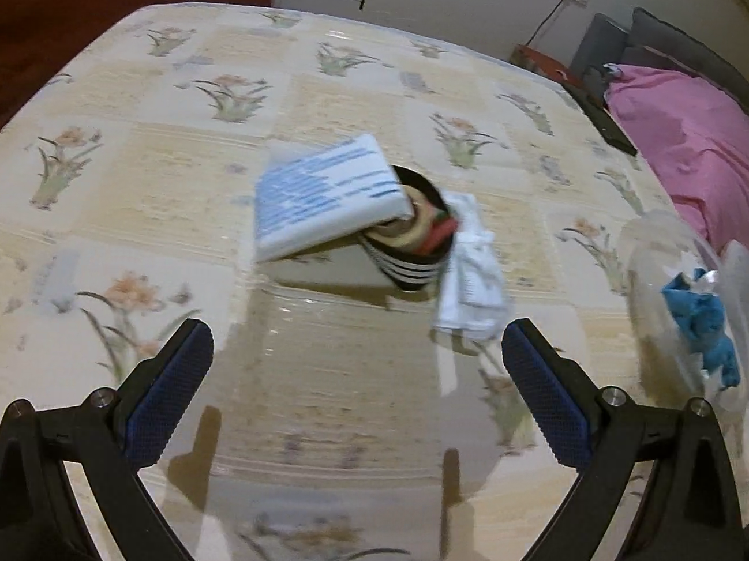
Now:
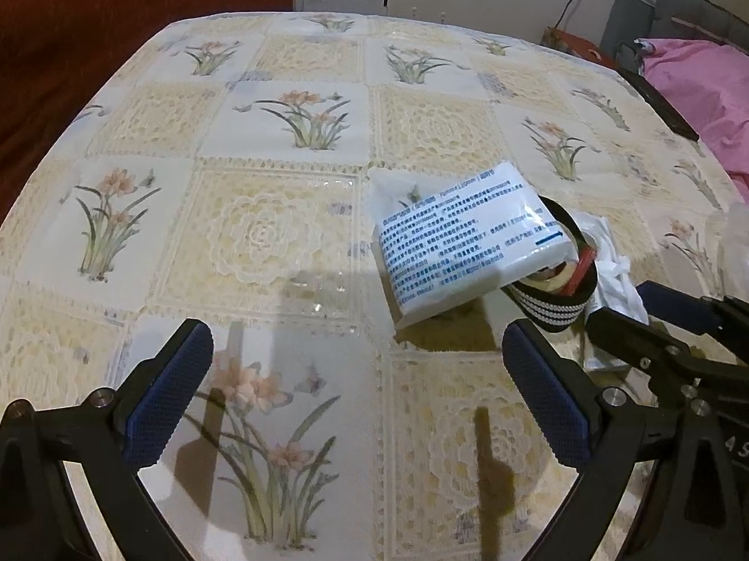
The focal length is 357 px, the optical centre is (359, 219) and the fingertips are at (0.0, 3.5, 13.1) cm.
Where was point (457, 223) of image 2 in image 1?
[313, 178]
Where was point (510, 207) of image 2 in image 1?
[358, 168]
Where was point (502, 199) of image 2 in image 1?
[354, 161]
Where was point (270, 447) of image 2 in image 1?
[141, 342]
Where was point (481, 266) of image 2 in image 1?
[322, 211]
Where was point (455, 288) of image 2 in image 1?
[299, 228]
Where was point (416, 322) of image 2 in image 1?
[270, 257]
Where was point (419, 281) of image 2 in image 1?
[273, 221]
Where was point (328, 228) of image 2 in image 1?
[222, 183]
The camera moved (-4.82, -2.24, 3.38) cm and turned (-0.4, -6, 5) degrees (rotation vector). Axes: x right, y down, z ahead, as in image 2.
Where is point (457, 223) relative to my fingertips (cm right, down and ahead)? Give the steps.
In image 1: (313, 178)
Lens distortion: small
With the camera's turn undone = (313, 178) rotated by (0.4, 6, -5) degrees = (347, 178)
Shift in x = 347 - 457 = -110 px
Pixels from centre = 347 - 359 = -12 px
Depth = (focal length · move right - pixels from centre · move ahead) / shift = (357 · (-4.82) - (-12) · 3.38) / (-110) = (-1720.74 - (-40.56)) / (-110) = -1680.18 / (-110) = 15.3 cm
Right of the camera = (x - centre x) · depth / focal length = (457 - 359) · 15.3 / 357 = 4.2 cm
Down from the camera = (y - centre y) · depth / focal length = (223 - 219) · 15.3 / 357 = 0.2 cm
Offset = (right, down, depth) - fingertips = (4.2, 0.2, 15.3) - (0.0, 3.5, 13.1) = (4.2, -3.3, 2.2) cm
Would the fingertips close on that exact spot? no
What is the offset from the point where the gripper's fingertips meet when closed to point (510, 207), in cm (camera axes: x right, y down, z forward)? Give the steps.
In image 1: (358, 168)
Lens distortion: too large to triangulate
Depth ≈ 14.1 cm
Right of the camera ≈ 6.3 cm
Down from the camera ≈ -0.5 cm
Offset = (right, down, depth) - fingertips = (6.3, -0.5, 14.1) - (0.0, 3.5, 13.1) = (6.3, -4.0, 1.0) cm
Would the fingertips close on that exact spot? no
